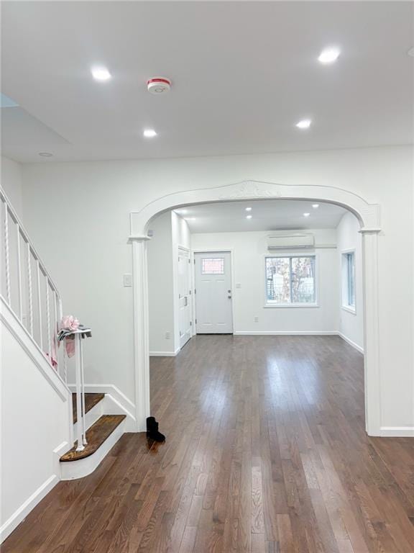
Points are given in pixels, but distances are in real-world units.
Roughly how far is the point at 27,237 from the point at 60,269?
3.79ft

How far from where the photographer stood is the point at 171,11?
1.61m

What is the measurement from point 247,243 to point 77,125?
20.4 feet

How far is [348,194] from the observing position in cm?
343

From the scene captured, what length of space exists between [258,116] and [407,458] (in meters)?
2.90

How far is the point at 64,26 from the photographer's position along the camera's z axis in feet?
5.55

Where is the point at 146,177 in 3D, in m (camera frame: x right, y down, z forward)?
(-0.59, -0.97, 3.66)

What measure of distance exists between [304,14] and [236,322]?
7.49 m

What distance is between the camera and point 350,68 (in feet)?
6.90

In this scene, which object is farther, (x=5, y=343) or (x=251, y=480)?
(x=251, y=480)

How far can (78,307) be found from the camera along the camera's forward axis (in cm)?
373

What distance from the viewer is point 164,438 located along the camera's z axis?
3422 mm

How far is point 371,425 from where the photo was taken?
339 centimetres

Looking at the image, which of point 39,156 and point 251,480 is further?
point 39,156

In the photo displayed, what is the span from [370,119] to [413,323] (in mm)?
1812

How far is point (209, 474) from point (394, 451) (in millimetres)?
1572

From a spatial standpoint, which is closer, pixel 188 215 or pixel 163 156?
pixel 163 156

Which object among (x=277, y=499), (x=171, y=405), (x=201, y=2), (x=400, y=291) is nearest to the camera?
(x=201, y=2)

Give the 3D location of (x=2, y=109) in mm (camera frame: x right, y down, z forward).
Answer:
(-1445, -1181, 2639)

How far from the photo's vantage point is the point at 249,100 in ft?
8.11

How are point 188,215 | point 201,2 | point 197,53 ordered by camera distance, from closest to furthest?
1. point 201,2
2. point 197,53
3. point 188,215

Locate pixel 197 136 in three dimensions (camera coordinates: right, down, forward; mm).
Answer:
(-80, -1155, 3086)

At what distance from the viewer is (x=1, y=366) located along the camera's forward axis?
220 centimetres
